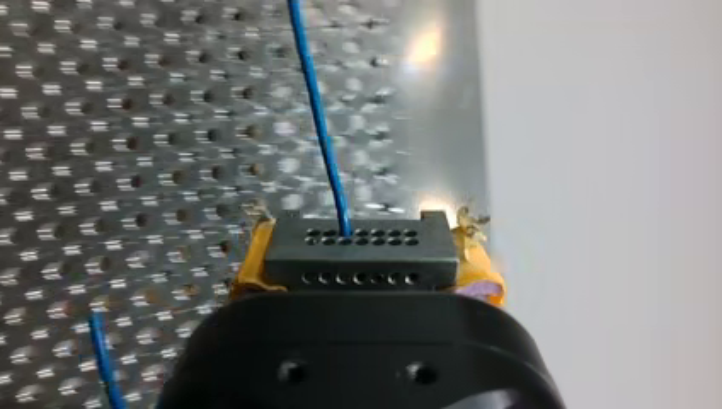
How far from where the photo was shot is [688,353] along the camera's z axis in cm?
34.8

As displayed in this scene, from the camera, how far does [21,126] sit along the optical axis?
26.9cm

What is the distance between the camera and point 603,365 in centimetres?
33.8

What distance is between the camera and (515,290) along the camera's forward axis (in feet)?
1.058

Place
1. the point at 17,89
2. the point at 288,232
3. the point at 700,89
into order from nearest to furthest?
the point at 288,232
the point at 17,89
the point at 700,89

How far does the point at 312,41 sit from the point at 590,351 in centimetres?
26.0

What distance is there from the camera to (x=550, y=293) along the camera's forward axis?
1.074 ft

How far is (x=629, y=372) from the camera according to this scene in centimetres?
34.2

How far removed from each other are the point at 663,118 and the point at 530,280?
0.137 m

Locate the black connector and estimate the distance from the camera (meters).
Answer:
[356, 254], 0.110 meters

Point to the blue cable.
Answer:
[319, 120]

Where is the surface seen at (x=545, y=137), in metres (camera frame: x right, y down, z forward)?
(0.114, -0.051, 0.320)

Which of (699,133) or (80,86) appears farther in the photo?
(699,133)

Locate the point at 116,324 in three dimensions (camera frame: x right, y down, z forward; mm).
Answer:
(-135, 58, 281)

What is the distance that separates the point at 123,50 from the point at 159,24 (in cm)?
2.3

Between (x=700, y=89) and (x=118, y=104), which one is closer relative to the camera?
(x=118, y=104)

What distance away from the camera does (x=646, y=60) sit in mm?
329

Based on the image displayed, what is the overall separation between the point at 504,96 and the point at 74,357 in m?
0.287

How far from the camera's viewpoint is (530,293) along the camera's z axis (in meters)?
0.325
